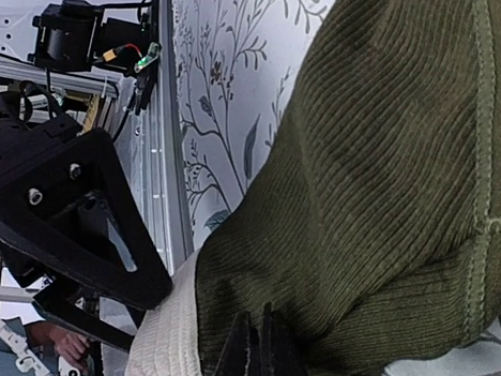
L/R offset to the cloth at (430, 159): 3.2 centimetres right
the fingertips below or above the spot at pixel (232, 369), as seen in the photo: above
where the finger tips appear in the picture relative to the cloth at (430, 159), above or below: below
